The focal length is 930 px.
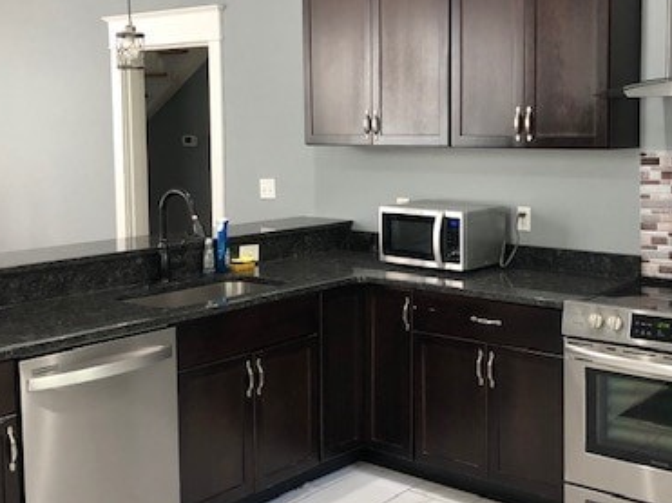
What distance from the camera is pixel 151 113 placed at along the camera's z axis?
25.8ft

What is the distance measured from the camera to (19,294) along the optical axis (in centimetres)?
345

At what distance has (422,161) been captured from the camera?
4.48m

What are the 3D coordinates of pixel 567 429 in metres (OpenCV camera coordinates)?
(0.84, 0.65, 3.37)

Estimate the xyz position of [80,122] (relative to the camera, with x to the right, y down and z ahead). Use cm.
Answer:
(-161, -82, 596)

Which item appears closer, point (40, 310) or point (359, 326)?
point (40, 310)

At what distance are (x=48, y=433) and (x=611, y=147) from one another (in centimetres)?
226

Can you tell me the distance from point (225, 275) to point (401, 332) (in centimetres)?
78

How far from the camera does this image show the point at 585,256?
12.9 ft

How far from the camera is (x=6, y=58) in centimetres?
640

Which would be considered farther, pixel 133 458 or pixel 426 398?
pixel 426 398

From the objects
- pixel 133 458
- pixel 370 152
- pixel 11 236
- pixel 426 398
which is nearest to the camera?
pixel 133 458

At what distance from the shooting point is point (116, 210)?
19.0ft

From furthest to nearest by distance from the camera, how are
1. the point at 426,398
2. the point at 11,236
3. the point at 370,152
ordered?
the point at 11,236
the point at 370,152
the point at 426,398

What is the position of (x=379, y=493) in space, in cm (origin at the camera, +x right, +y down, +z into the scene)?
(18, 100, 394)

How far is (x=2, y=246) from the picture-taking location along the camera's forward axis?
6.60 meters

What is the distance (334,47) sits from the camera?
440 centimetres

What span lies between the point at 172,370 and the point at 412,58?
69.6 inches

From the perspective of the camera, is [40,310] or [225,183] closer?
[40,310]

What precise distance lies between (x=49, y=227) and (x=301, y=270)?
108 inches

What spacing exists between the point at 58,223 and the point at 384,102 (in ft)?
9.40

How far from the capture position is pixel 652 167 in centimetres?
371

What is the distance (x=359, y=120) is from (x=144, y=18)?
1.90m
